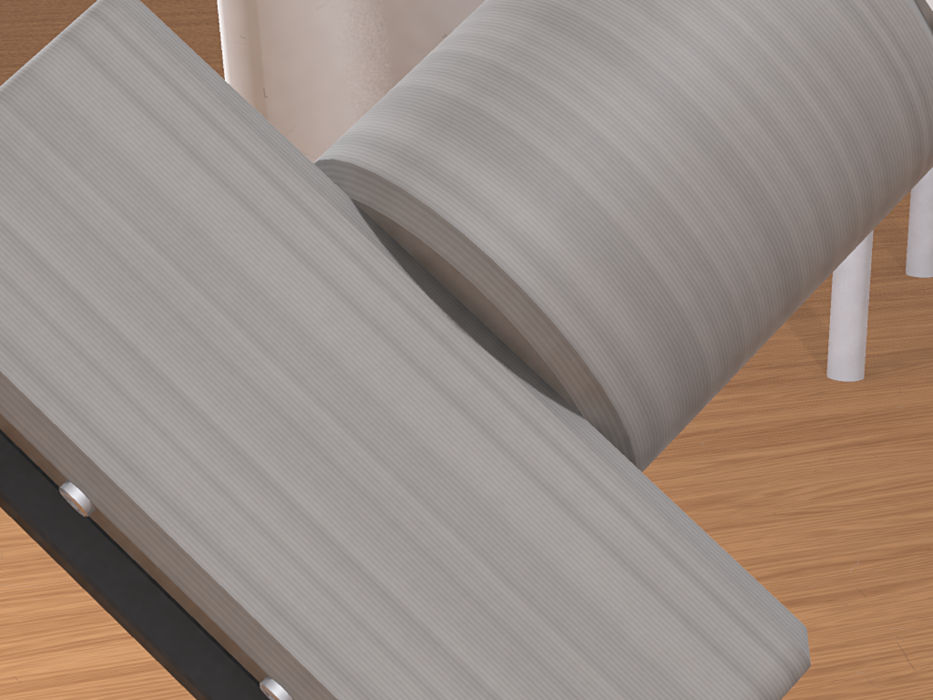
As for the spot at pixel column 352, row 111 and the spot at pixel column 280, row 427, the farther away is the spot at pixel column 352, row 111.
Between the spot at pixel column 13, row 45 and the spot at pixel column 177, row 615, the lens is nearest to the spot at pixel column 177, row 615.
The spot at pixel column 161, row 617 lies at roughly 11.4 in from the camera.
Seen from the camera, the spot at pixel column 289, row 160 lies at a depth of 11.5 in.
The depth of the spot at pixel column 515, row 160 is 11.3 in.
